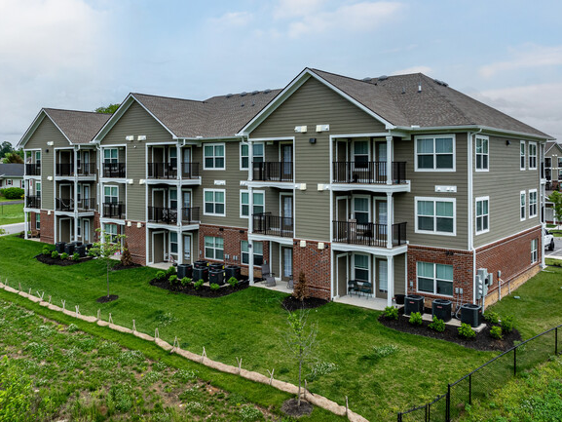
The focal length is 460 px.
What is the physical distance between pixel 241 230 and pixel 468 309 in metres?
13.6

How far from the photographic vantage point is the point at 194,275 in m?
25.2

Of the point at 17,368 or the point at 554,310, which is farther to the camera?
the point at 554,310

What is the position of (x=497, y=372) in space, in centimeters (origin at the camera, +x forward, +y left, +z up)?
(1400, -647, -484)

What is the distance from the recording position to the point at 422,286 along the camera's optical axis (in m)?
20.4

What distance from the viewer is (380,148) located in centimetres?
2164

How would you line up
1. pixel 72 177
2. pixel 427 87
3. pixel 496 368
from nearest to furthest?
pixel 496 368 < pixel 427 87 < pixel 72 177

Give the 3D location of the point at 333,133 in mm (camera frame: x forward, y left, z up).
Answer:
(21398, -2427, 3605)

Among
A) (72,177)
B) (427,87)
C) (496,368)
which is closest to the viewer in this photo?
(496,368)

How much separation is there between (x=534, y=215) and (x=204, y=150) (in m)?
20.1

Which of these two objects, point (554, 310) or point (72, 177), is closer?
point (554, 310)

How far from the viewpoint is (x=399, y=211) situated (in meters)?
21.0

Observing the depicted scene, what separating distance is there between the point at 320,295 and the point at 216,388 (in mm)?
9012

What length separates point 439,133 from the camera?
1973cm

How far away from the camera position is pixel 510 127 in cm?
2379

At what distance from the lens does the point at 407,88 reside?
24.1 m

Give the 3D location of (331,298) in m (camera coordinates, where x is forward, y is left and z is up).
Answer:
(21.46, -2.34, -4.07)

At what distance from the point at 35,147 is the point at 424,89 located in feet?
105

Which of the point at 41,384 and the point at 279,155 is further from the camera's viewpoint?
the point at 279,155

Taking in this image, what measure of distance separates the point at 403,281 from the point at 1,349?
16.6m

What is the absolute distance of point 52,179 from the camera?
37.1m

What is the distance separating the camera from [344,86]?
847 inches

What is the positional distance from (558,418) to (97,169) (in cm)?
3287
